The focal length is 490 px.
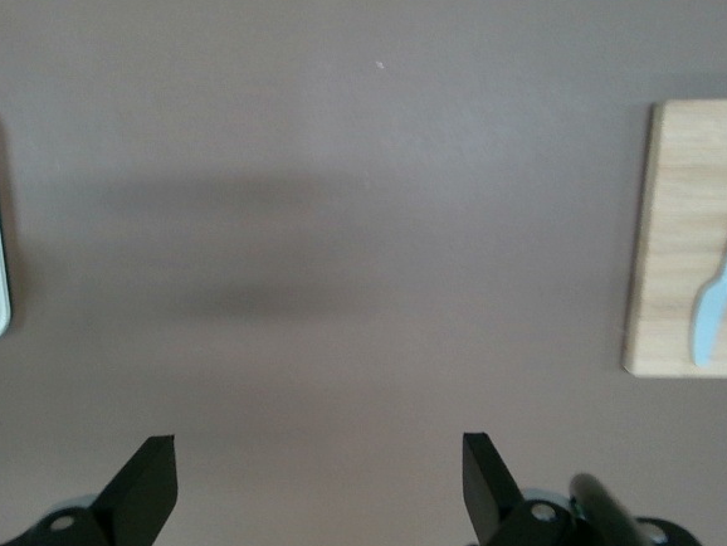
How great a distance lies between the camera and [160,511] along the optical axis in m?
0.136

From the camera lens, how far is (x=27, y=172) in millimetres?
415

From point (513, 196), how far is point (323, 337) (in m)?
0.210

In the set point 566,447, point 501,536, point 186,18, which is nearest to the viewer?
point 501,536

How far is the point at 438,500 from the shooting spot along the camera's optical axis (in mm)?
488

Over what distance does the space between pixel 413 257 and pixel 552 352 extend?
0.159 meters

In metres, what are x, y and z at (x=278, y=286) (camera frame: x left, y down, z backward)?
(0.077, 0.012, -0.439)

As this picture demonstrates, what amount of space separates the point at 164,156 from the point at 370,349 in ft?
0.821

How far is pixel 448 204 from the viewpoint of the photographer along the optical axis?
1.388ft

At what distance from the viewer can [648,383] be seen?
46.1cm

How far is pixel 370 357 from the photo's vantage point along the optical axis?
45.5cm

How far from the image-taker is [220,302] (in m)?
0.442

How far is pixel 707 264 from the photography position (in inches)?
16.63

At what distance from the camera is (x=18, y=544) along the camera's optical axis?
103mm

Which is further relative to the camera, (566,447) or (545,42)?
(566,447)

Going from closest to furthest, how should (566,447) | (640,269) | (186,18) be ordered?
(186,18) → (640,269) → (566,447)

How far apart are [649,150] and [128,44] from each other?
0.444 metres

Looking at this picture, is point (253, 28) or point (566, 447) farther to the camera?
point (566, 447)

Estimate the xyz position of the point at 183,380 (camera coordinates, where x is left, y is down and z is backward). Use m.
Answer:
(0.172, 0.102, -0.459)

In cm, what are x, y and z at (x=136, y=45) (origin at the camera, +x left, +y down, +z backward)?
(18.8, -18.8, -39.3)

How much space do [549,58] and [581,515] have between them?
381mm

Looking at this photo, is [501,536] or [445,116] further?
[445,116]

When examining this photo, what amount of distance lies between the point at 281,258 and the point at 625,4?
0.351 m
